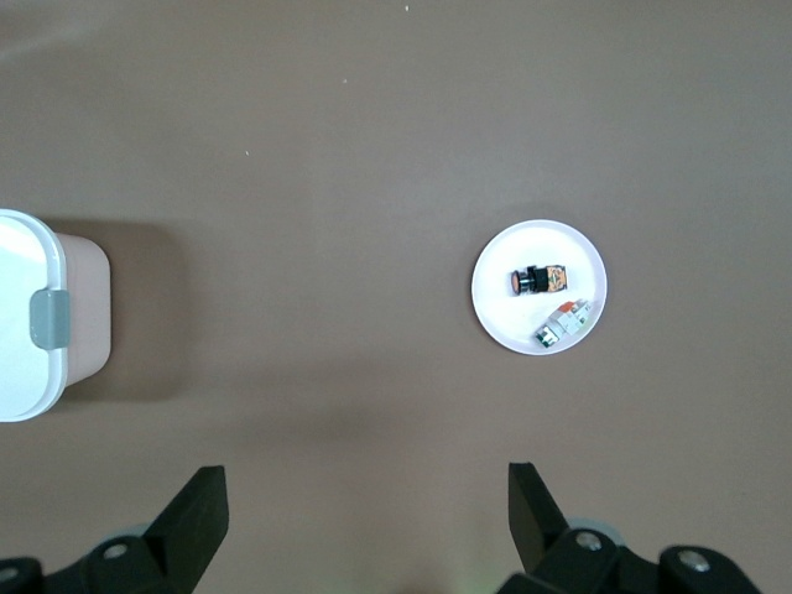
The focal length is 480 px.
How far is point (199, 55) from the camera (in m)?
0.654
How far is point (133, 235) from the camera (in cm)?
67.2
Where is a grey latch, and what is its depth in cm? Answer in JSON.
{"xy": [51, 306], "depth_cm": 51.8}
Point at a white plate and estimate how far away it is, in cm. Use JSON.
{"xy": [510, 316], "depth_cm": 66.9}
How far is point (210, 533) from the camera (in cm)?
13.7
